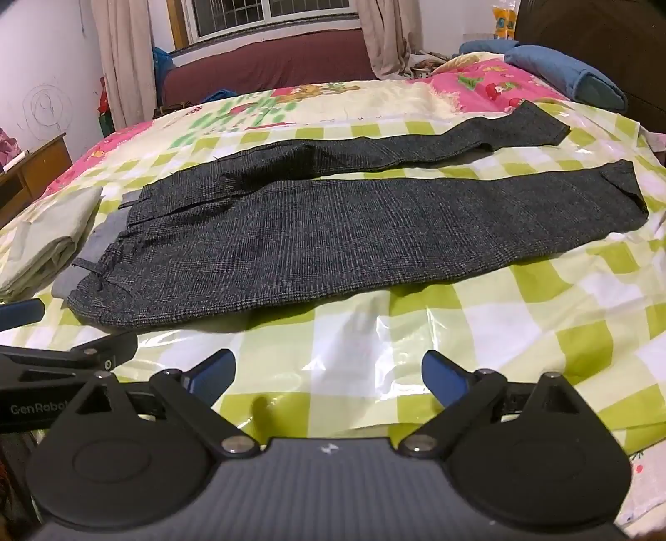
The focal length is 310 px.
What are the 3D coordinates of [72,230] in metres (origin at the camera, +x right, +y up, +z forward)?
(-0.339, 0.064, 0.304)

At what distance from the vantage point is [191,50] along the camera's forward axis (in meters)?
1.762

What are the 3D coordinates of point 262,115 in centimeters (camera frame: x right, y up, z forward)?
(-16.8, 41.1, 69.5)

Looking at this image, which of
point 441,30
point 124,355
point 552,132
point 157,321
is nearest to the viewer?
point 124,355

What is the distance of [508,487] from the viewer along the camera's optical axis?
0.038 m

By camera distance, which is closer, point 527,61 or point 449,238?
point 449,238

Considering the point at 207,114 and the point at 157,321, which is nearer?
the point at 157,321

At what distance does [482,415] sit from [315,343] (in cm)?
14.4

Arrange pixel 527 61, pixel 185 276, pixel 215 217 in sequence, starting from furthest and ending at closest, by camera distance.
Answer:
1. pixel 527 61
2. pixel 215 217
3. pixel 185 276

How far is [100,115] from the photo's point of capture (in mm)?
1792

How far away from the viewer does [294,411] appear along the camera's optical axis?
167 mm

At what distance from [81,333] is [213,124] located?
29.01 inches

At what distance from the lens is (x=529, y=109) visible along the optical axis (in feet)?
1.640

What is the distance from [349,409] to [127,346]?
132 mm

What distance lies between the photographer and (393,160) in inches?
15.80

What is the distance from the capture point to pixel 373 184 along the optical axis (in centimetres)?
35.5

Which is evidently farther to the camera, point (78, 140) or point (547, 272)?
point (78, 140)

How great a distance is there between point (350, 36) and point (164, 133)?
157.7 cm

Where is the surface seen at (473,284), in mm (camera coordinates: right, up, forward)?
(113, -4, 226)

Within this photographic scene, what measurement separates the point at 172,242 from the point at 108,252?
84 millimetres

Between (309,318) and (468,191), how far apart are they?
0.247 metres

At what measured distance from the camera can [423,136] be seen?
478mm

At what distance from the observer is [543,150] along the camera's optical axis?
0.418 metres
